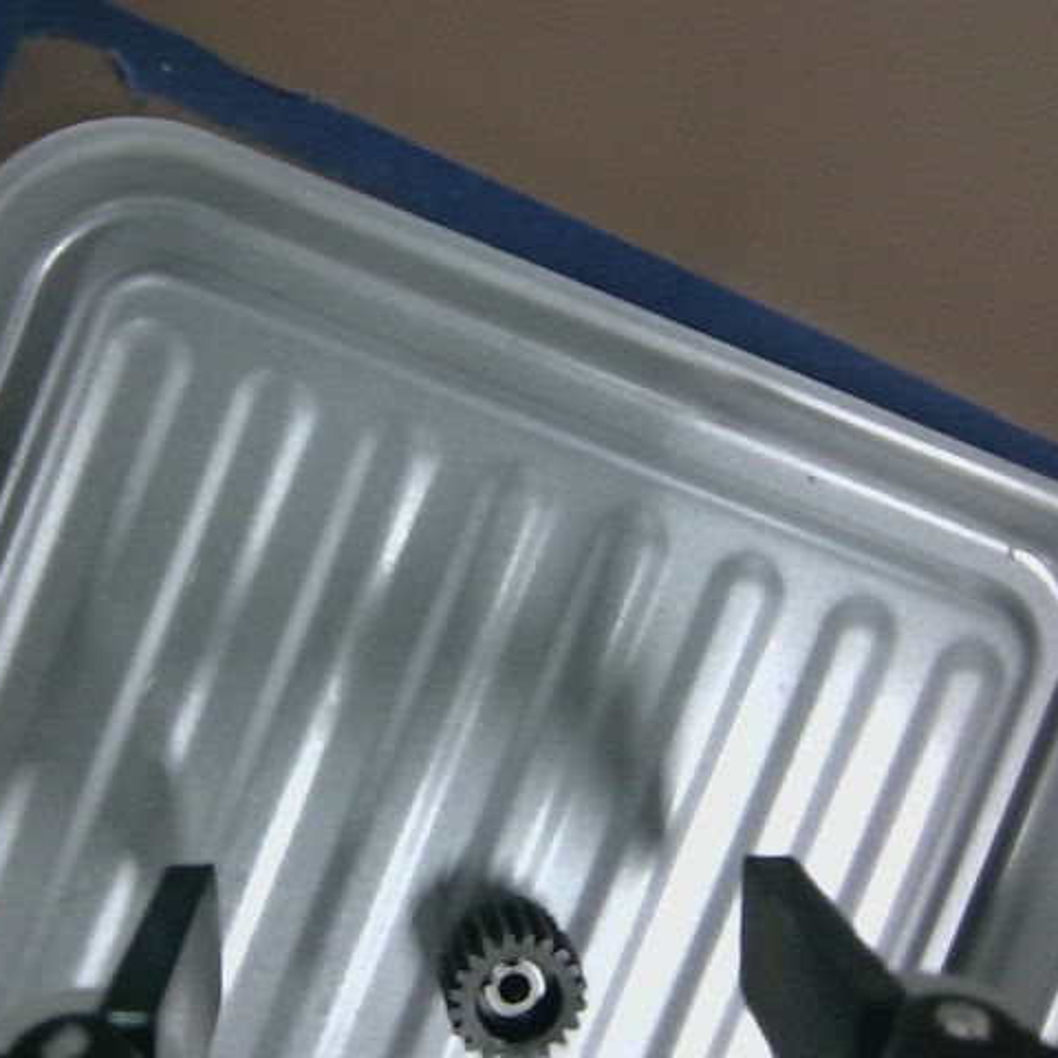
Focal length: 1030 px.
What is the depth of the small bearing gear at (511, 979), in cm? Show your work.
Real size ~ 2.0 cm
Opposite edges: (447, 995), (577, 963)
Size in pixels = sqrt((577 - 447)**2 + (995 - 963)**2) = 134 px
Depth = focal length * real size / size in pixels = 1030 * 2.0 / 134 = 15.4 cm
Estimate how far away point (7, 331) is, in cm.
15.2
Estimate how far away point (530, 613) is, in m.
0.163
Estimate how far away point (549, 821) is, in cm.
16.5
